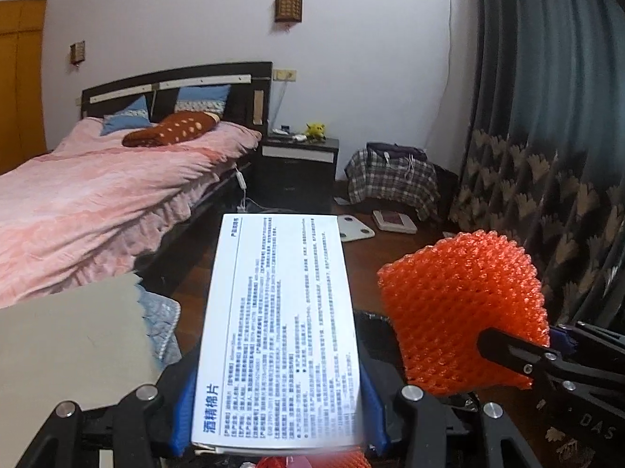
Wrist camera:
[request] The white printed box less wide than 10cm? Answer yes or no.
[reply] Yes
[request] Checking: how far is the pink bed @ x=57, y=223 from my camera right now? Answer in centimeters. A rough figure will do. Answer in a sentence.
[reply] The distance from the camera to the pink bed is 61cm.
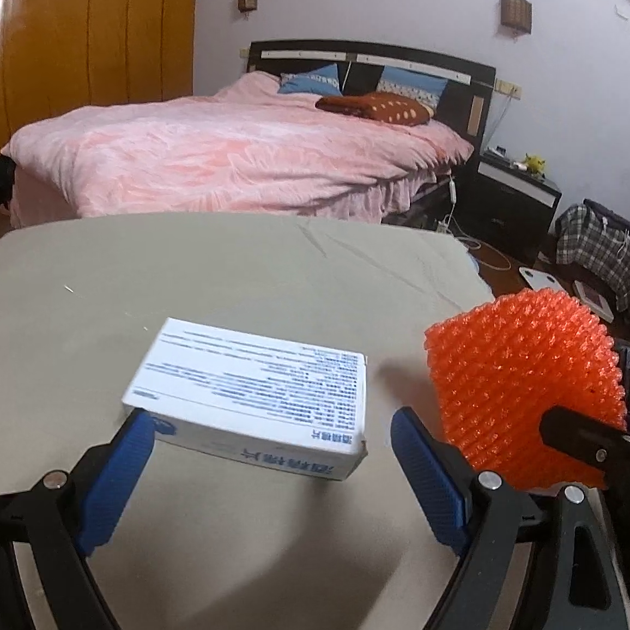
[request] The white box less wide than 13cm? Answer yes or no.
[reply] Yes
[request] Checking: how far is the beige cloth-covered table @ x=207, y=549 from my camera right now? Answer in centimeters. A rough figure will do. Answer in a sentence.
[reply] The distance from the camera to the beige cloth-covered table is 11cm.
